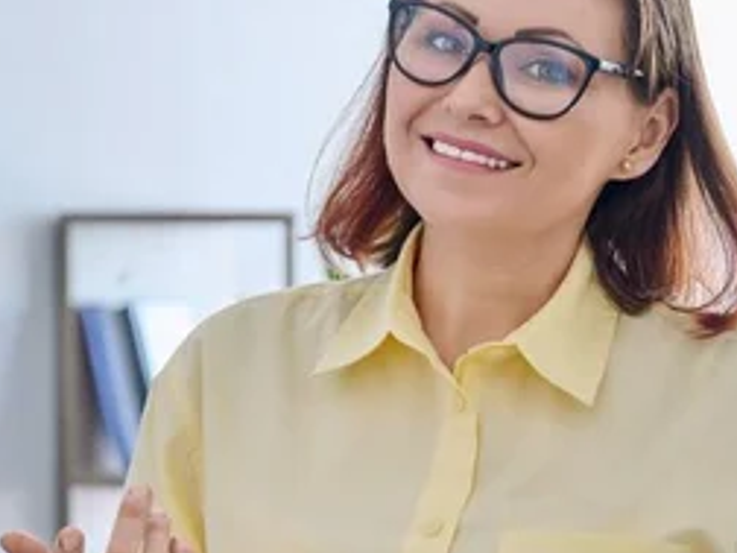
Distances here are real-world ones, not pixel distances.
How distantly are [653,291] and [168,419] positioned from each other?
0.27 metres

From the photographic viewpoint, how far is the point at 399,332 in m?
1.32

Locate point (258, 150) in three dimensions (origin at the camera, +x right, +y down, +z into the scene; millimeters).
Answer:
(-127, -146, 2961)

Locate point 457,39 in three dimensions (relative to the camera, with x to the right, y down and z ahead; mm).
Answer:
(45, -119, 1277)

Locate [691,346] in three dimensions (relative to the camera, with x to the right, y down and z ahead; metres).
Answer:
(0.17, 0.04, 1.35)

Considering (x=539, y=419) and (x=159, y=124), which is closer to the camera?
(x=539, y=419)

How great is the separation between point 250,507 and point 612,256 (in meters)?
0.25

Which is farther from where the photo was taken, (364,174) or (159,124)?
(159,124)

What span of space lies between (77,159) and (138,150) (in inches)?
3.6

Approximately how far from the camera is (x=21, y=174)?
2.69 meters

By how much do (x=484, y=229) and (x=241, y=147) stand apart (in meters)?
1.66

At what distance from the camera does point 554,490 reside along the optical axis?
1.29 metres

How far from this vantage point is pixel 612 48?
130cm

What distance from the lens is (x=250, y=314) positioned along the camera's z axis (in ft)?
4.57

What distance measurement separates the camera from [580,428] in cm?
131

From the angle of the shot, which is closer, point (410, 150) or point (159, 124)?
point (410, 150)

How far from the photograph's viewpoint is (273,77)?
2.98m

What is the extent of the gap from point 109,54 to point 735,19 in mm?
1275

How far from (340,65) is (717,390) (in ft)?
5.81

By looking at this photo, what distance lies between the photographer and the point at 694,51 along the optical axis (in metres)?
1.37

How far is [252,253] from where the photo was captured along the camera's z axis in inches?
115
